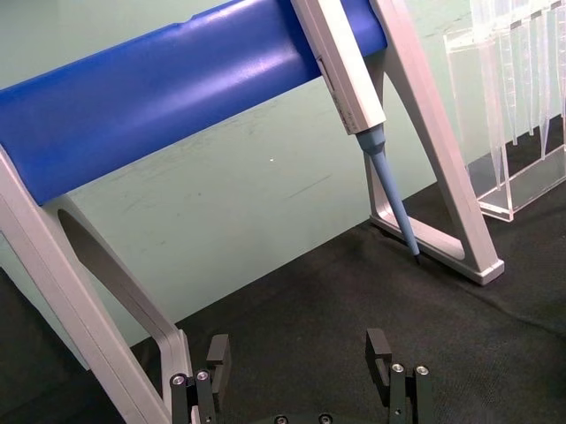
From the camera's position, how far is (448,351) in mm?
252

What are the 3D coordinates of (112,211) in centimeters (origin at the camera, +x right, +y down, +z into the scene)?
(-31.3, 0.9, 63.3)

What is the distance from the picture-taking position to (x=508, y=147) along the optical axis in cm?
44.2

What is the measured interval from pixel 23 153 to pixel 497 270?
0.359 metres

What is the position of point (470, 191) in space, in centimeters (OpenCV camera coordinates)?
(15.1, -1.3, 28.1)

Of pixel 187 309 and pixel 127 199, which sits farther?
pixel 187 309

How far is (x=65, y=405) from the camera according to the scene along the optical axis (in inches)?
14.35

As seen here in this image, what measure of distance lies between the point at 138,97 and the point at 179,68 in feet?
0.107

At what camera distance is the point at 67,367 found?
0.655m

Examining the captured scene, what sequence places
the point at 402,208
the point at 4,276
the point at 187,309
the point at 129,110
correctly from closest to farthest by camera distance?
the point at 129,110 < the point at 402,208 < the point at 4,276 < the point at 187,309

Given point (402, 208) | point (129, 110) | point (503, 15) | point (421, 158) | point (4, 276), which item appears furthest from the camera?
point (421, 158)

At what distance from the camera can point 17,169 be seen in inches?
8.19

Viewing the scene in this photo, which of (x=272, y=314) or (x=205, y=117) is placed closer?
(x=205, y=117)

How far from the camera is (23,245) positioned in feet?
0.667

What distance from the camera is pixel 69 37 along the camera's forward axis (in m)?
0.538

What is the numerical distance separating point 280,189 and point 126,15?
0.406 meters

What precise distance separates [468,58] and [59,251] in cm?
36.2

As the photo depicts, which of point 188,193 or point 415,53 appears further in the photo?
point 188,193

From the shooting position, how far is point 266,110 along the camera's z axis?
669 mm

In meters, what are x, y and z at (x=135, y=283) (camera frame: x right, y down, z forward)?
(-0.136, 0.071, 0.317)

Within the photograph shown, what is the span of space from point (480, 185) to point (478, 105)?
0.285 feet

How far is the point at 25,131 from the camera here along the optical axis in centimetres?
20.8

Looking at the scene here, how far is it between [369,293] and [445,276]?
0.232 ft
